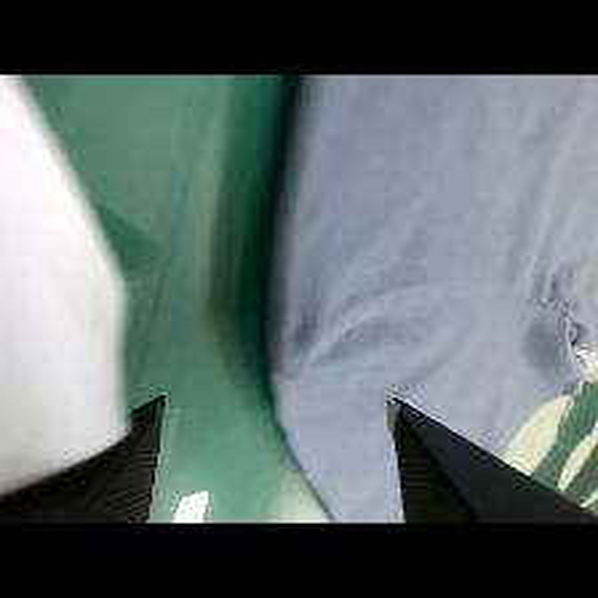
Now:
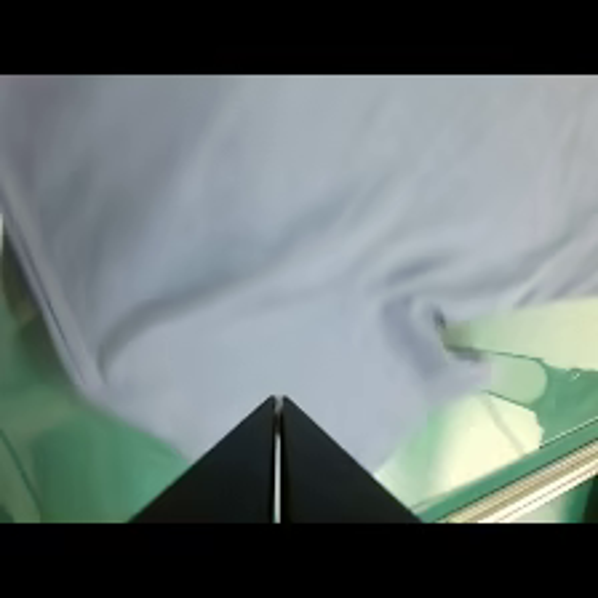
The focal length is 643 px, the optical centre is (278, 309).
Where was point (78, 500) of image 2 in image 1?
out of view
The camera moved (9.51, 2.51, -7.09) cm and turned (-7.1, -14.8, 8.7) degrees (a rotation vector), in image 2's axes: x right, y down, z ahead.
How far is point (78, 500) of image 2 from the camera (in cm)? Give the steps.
In image 1: out of view, so can't triangulate
Depth by eye ≈ 32.0 cm
